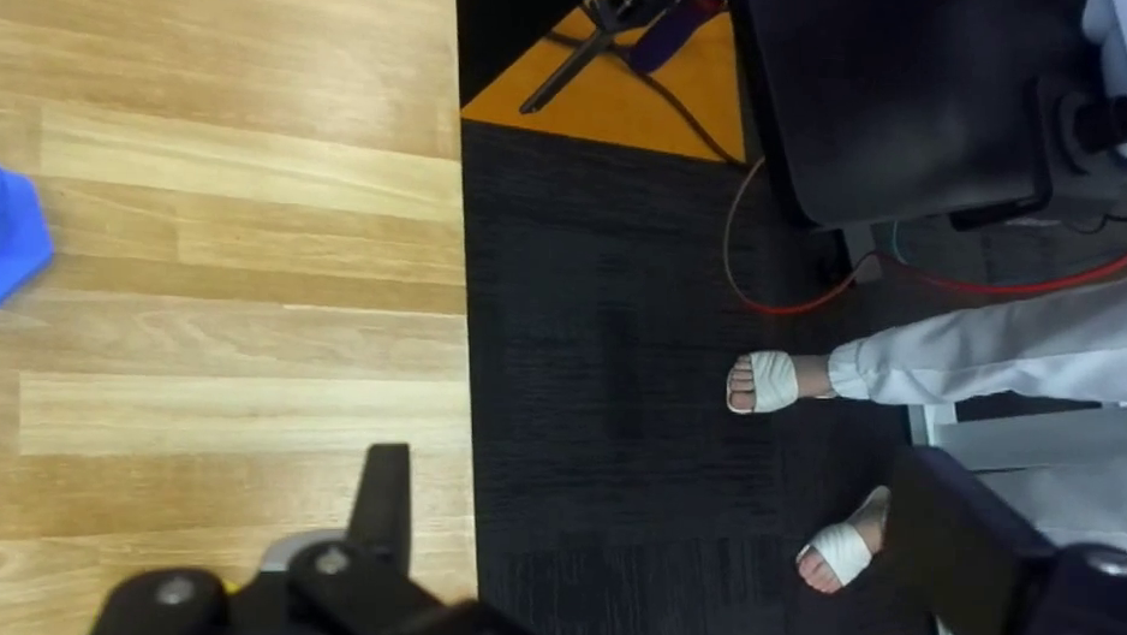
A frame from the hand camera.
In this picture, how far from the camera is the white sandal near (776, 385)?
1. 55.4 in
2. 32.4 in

1

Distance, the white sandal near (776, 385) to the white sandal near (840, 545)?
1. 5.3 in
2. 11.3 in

2

